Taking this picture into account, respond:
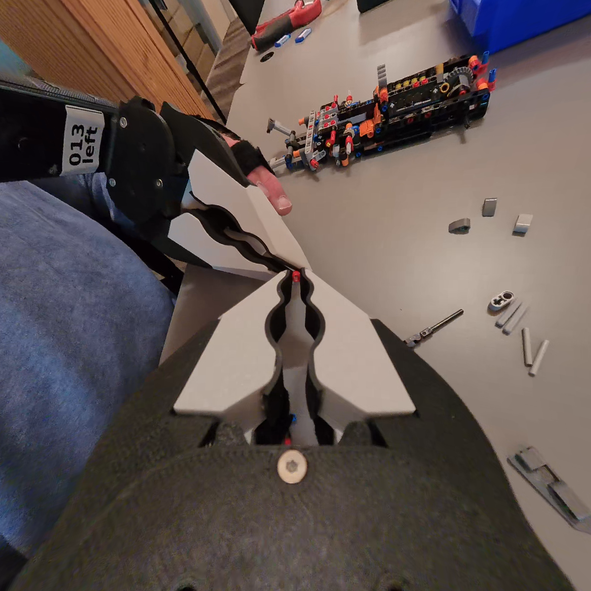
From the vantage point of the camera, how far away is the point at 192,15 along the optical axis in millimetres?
3211

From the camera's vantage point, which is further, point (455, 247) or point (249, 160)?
point (455, 247)

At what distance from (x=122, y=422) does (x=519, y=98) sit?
0.39 m

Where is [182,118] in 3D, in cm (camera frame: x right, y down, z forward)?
(-6.8, -10.6, 14.9)

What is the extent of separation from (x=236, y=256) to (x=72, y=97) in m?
0.12

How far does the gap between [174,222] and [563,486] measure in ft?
0.89

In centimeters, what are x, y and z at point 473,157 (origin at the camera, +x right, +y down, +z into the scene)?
(17.0, -13.1, 23.6)

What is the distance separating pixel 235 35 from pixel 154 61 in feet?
14.01

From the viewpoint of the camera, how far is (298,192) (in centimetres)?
31.4

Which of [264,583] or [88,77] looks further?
[88,77]

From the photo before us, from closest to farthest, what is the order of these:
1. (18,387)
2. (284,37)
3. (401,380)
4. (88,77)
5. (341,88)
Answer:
1. (401,380)
2. (18,387)
3. (341,88)
4. (88,77)
5. (284,37)

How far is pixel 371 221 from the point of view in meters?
0.25

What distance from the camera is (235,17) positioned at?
12.502 feet

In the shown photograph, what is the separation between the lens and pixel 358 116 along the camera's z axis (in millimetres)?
290

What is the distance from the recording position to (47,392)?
19.5 centimetres

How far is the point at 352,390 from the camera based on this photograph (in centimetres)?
6.9

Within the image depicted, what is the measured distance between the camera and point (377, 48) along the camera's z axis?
15.16 inches

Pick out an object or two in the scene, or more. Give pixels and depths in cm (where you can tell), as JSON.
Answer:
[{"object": "table", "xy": [416, 223], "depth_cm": 23.0}, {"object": "small red pin", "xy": [295, 275]}]
